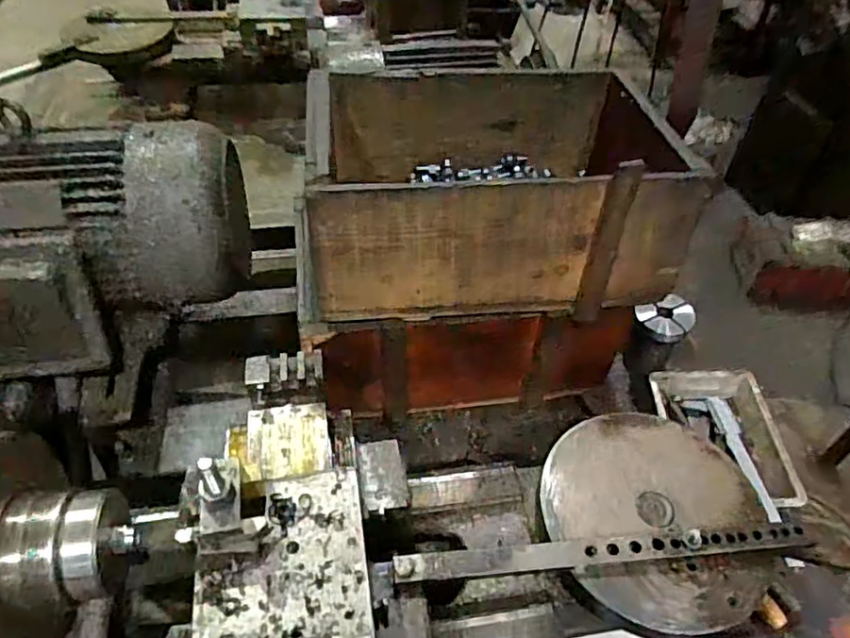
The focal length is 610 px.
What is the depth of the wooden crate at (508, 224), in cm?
63.4
